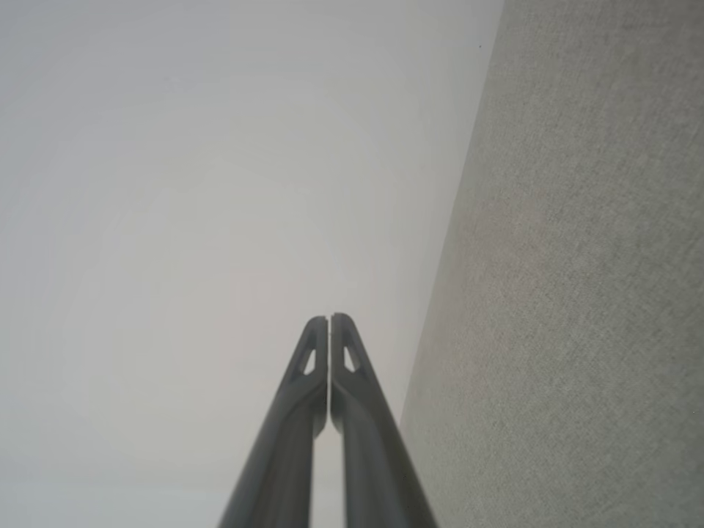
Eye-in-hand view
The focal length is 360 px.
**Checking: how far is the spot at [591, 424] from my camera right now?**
Roughly 18.4cm.

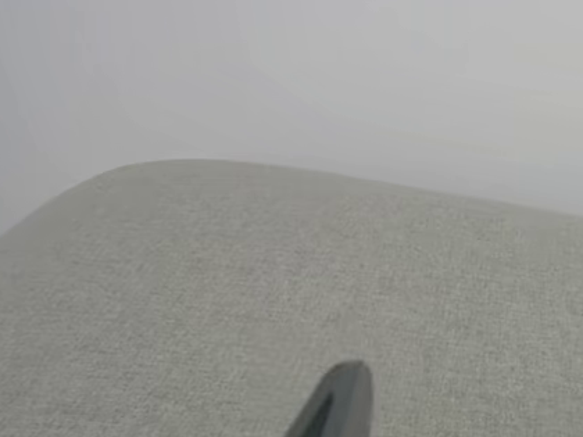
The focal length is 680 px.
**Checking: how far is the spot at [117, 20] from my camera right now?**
Roughly 67.3cm.

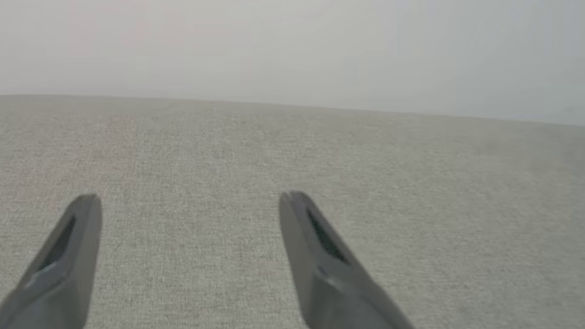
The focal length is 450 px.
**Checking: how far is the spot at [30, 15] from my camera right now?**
Roughly 53.1cm.

